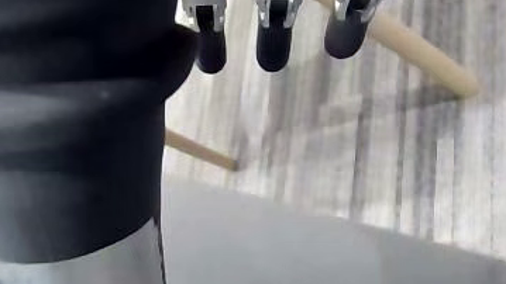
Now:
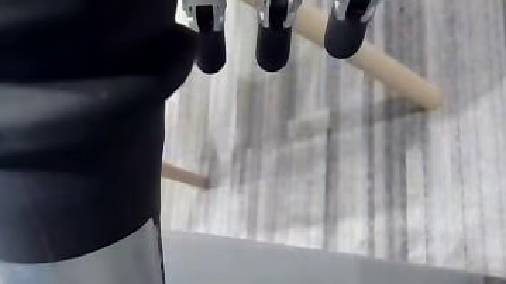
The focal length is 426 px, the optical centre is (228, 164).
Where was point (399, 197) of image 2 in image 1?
[428, 185]
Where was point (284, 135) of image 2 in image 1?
[315, 120]
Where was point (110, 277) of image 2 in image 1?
on the gripper
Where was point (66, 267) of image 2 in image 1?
on the gripper
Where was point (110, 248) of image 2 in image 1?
on the gripper
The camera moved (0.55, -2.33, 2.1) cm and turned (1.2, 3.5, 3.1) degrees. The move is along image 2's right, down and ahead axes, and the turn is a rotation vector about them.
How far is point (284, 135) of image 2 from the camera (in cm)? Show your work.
Match in image 1: (315, 120)
Lens distortion: small
Without the rotation = (315, 120) rotated by (-1.2, -3.5, -3.1) degrees = (286, 126)
Shift in y = 126 - 135 = -9 px, too small to triangulate
Estimated depth: about 85.3 cm
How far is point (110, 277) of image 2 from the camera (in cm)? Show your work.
Match in image 1: it moves with the camera, so can't triangulate
Estimated depth: about 6.2 cm
